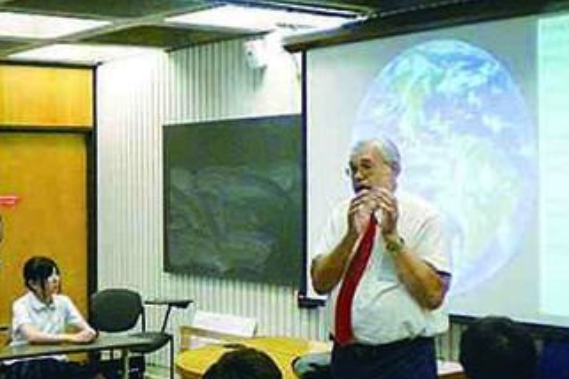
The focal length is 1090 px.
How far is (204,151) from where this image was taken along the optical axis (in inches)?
300

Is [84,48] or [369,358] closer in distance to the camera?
[369,358]

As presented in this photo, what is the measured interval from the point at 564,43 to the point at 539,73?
19 cm

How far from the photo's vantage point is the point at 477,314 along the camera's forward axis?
5.64 metres

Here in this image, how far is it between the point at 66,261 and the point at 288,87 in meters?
2.83

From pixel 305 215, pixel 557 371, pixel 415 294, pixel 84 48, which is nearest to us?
pixel 415 294

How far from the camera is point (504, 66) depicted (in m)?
5.49

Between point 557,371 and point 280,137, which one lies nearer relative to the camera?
point 557,371

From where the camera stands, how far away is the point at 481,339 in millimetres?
2559

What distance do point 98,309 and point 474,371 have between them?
4487 millimetres

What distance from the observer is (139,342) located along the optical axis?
18.6 ft

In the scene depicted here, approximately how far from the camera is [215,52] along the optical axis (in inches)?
300

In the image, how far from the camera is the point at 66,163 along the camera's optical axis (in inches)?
345

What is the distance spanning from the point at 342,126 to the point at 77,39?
2092mm

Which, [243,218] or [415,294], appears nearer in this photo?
[415,294]

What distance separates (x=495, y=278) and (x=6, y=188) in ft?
14.6

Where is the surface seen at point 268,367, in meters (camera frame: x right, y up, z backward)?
(-0.04, -0.40, -2.41)

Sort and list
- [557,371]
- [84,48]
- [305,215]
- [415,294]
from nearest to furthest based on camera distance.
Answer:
[415,294], [557,371], [305,215], [84,48]

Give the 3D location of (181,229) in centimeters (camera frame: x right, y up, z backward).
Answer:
(-75, -29, -789)

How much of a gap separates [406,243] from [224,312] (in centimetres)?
398

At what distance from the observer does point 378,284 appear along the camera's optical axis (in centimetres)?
365

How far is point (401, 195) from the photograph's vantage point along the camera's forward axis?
3.82m

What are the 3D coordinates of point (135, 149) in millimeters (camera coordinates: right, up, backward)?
(-1156, 311, -8408)
